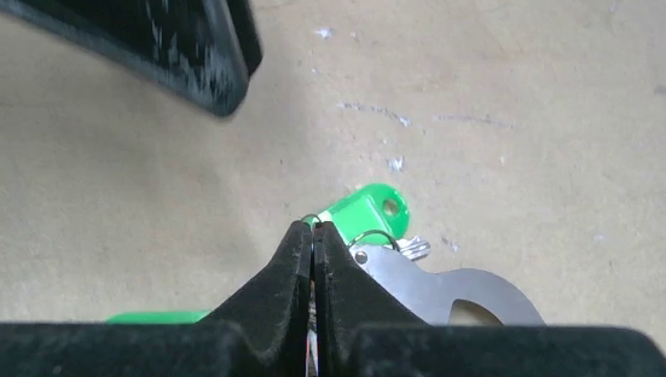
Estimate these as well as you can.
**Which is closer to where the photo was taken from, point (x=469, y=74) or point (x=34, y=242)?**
Point (x=34, y=242)

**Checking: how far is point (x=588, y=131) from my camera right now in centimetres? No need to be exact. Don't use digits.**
Twenty-two centimetres

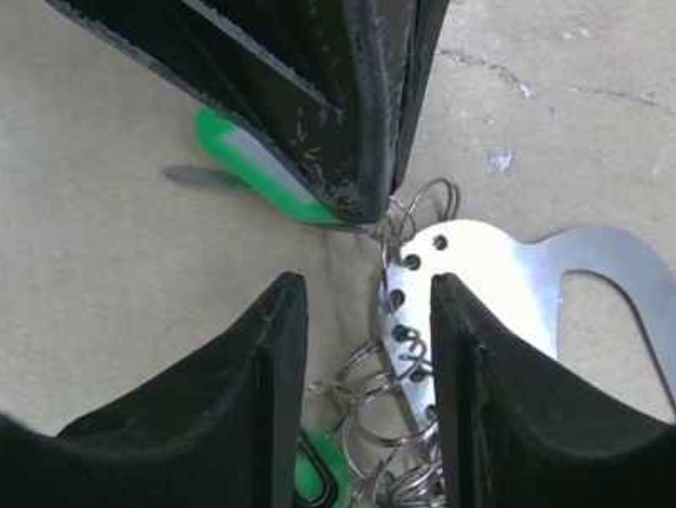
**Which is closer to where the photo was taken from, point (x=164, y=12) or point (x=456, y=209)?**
Point (x=164, y=12)

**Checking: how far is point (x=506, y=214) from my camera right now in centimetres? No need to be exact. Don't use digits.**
Eighteen centimetres

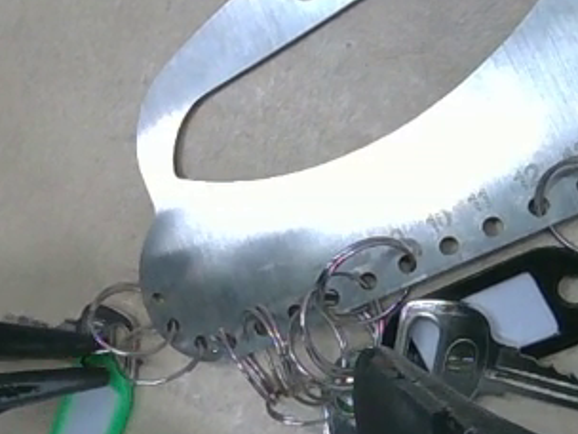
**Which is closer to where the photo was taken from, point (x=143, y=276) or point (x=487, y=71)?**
Point (x=487, y=71)

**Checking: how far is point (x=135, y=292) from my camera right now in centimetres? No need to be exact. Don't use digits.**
Twenty-three centimetres

